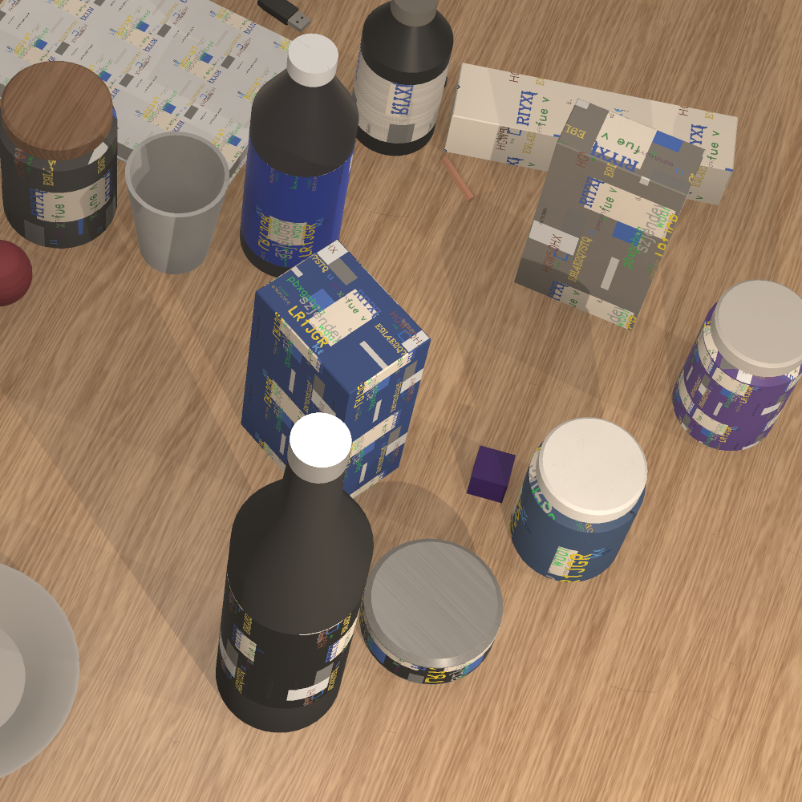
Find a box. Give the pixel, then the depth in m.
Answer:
(334, 362), 1.224 m

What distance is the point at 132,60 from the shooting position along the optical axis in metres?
1.49

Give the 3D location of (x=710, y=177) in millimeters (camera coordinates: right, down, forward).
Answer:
(213, -154, 1484)

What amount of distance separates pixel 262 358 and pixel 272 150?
0.434 feet

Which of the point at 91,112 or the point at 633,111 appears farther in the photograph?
the point at 633,111

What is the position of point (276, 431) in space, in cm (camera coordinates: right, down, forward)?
(-7.7, 1.9, 133.8)

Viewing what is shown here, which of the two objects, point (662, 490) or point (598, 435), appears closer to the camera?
point (598, 435)

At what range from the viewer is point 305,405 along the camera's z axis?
127.6 centimetres

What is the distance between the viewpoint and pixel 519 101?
148.1 cm

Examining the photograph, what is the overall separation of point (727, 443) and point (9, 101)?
0.51m

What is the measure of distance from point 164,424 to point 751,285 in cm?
38.0

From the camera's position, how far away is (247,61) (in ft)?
4.92

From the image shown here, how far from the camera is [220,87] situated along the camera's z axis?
148.6 centimetres

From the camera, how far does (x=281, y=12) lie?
5.047 ft

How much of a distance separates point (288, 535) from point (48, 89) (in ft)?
1.32

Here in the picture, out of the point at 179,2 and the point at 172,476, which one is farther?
the point at 179,2

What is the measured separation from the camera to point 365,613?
129.6 centimetres

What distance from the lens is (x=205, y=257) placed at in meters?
1.44
